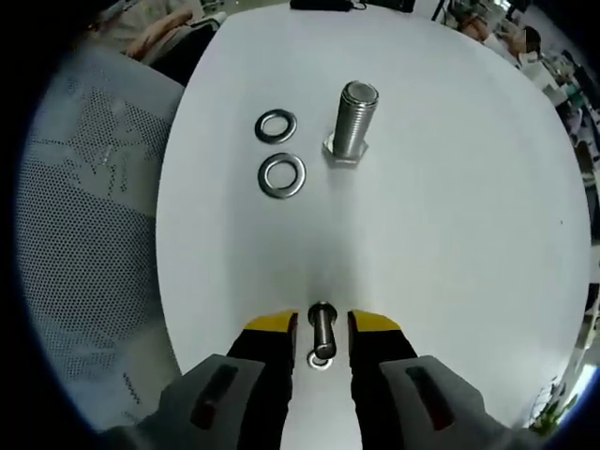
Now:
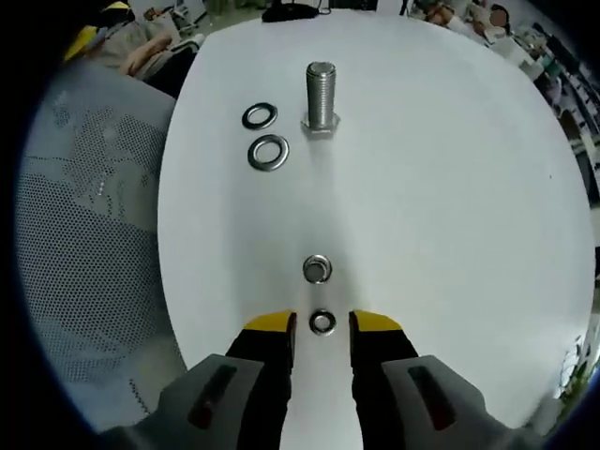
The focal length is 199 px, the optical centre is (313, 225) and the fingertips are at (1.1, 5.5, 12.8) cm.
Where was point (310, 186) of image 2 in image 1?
[326, 214]
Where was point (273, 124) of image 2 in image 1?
[290, 139]
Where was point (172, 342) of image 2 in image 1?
[165, 336]
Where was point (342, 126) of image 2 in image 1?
[369, 152]
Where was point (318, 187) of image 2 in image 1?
[335, 216]
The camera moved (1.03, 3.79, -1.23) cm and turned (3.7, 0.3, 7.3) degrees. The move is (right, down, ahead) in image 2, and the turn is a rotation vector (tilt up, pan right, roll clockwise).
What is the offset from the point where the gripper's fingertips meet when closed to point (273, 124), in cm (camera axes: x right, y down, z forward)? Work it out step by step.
Match in image 1: (290, 139)
Lens distortion: too large to triangulate
Depth ≈ 16.9 cm
Right of the camera ≈ -3.8 cm
Down from the camera ≈ -9.7 cm
From the fingertips = (right, down, depth) - fingertips = (-3.8, -9.7, 16.9) - (1.1, 5.5, 12.8) = (-4.9, -15.2, 4.1) cm
Between the fingers? no
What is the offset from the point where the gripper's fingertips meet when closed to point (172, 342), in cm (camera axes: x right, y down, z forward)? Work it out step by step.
Match in image 1: (165, 336)
Lens distortion: too large to triangulate
Depth ≈ 14.6 cm
Right of the camera ≈ -15.2 cm
Down from the camera ≈ 12.6 cm
From the fingertips = (right, down, depth) - fingertips = (-15.2, 12.6, 14.6) - (1.1, 5.5, 12.8) = (-16.3, 7.1, 1.8) cm
Between the fingers? no
